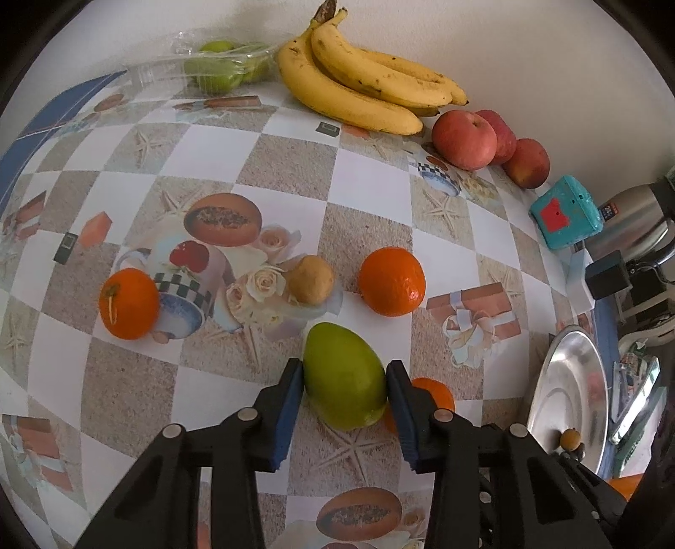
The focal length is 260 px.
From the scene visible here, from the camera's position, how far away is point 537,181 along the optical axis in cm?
26.6

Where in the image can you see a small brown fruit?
(310,279)

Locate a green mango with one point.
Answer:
(344, 376)

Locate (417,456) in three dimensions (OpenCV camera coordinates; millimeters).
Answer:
(23, 48, 65)

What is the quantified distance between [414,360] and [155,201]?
205mm

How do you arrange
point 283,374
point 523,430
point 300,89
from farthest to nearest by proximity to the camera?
point 300,89, point 283,374, point 523,430

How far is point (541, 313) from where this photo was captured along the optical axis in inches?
8.25

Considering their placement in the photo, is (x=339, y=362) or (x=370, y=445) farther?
(x=370, y=445)

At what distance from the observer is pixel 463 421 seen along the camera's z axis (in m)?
0.073

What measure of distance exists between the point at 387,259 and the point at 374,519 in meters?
0.155

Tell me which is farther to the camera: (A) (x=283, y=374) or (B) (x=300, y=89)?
(B) (x=300, y=89)

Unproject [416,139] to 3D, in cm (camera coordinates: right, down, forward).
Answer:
(8.4, -17.8, 24.4)

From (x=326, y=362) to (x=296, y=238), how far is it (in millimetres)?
85

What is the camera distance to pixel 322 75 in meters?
0.181

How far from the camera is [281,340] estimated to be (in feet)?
0.447

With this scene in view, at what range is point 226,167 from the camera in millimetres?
158

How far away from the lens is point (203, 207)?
0.478 feet

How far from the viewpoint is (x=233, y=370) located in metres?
0.123

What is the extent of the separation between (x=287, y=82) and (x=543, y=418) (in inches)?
16.13
